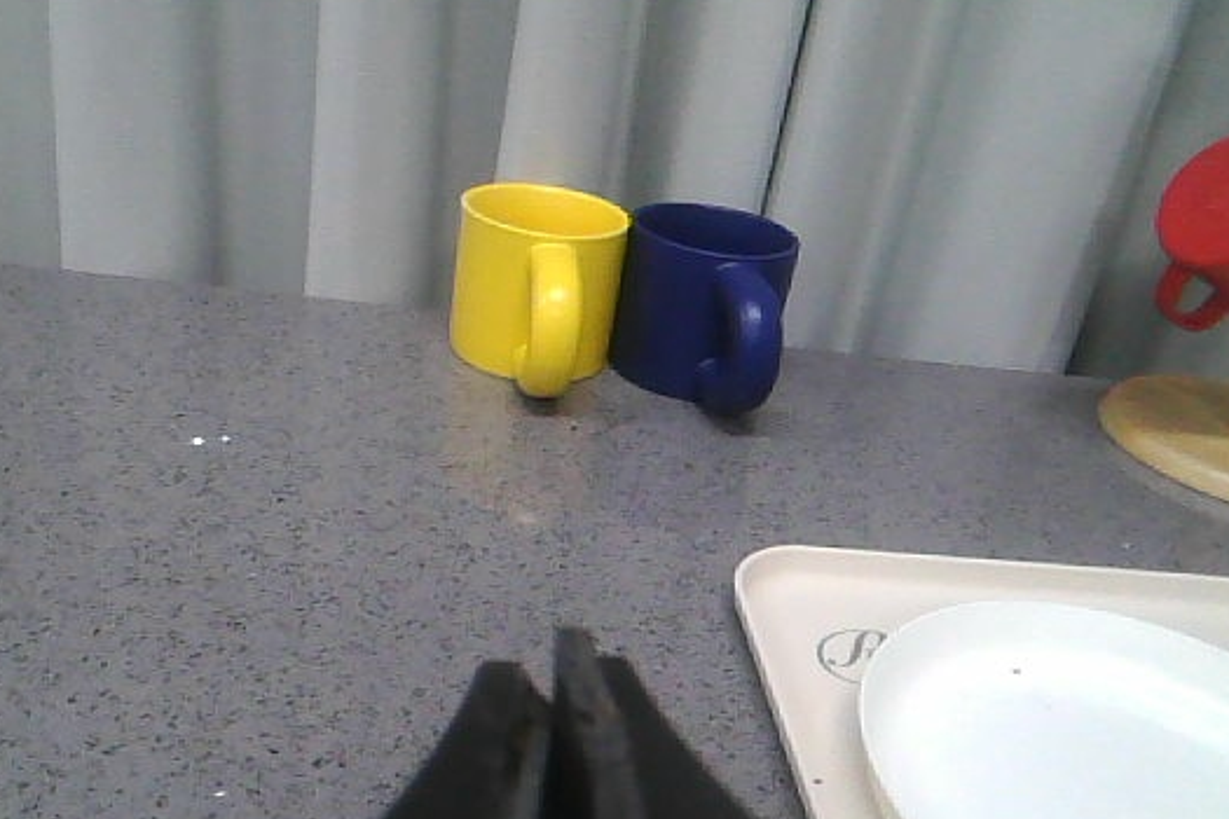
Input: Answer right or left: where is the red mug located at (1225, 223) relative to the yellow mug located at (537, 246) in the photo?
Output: right
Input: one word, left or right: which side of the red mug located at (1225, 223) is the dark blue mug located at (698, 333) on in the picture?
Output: left
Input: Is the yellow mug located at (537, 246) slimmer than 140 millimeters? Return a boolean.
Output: true
